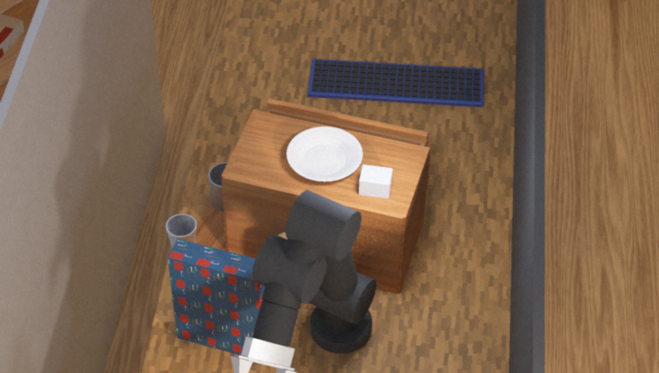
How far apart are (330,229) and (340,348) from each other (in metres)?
0.44

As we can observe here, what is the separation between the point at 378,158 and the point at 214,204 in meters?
0.44

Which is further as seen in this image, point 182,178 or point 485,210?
point 182,178

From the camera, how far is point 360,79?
3.47m

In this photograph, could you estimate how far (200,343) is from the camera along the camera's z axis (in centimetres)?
293.8

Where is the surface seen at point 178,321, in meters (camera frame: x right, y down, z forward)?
(-0.315, 0.281, 2.904)

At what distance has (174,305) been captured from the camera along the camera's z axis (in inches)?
112.89

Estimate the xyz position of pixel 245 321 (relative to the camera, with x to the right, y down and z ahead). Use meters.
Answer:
(-0.171, 0.274, 2.827)

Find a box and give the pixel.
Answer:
(213, 296)

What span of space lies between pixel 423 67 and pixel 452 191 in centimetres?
40.8

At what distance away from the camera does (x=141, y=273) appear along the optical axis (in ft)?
13.03

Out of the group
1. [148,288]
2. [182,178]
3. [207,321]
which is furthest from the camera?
[182,178]

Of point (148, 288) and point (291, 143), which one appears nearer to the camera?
point (291, 143)

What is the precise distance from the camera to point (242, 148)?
9.794 ft

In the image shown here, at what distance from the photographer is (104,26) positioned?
3.43 metres

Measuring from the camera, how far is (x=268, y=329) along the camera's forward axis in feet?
8.58

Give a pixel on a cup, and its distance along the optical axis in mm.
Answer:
(181, 228), 3101 mm

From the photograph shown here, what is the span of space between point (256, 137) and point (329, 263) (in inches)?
17.65

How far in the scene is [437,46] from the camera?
3585 millimetres
